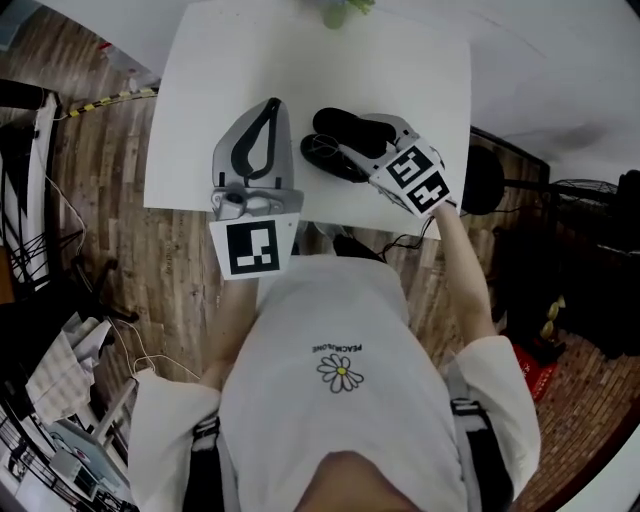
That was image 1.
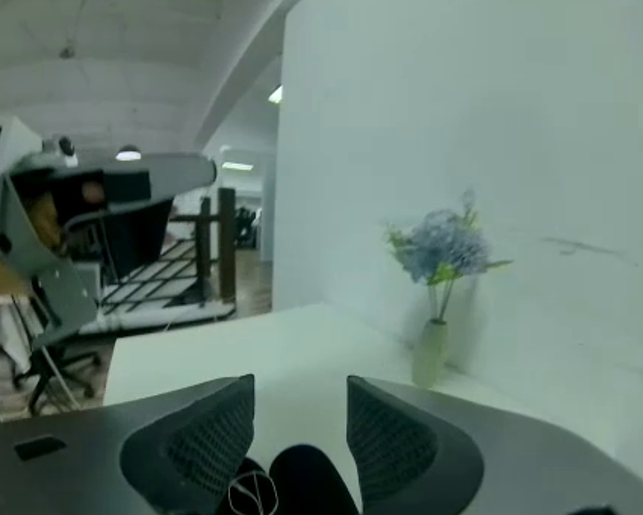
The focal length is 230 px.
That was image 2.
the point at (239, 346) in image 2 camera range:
0.45 m
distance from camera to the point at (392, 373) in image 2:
0.40 m
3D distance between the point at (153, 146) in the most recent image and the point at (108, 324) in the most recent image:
5.03 m
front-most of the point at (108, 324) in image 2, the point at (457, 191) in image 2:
the point at (457, 191) in image 2
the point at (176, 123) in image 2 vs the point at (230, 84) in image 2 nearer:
the point at (230, 84) in image 2
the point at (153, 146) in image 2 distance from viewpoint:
4.39 m
